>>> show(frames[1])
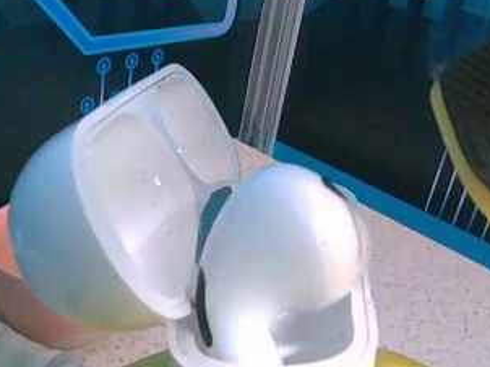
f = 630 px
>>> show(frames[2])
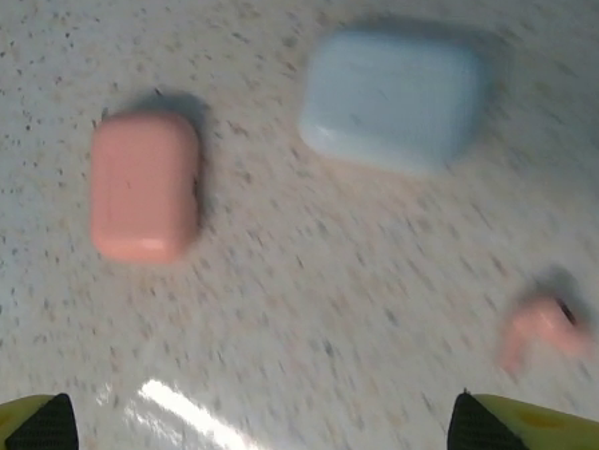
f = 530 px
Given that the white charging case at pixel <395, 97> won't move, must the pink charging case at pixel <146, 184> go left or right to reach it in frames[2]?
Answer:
right
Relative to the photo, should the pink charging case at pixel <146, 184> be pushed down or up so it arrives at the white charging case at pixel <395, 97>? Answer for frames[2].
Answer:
up
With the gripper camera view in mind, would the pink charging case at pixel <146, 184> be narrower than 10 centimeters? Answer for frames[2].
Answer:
yes
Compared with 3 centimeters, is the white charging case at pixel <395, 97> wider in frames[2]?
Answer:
yes
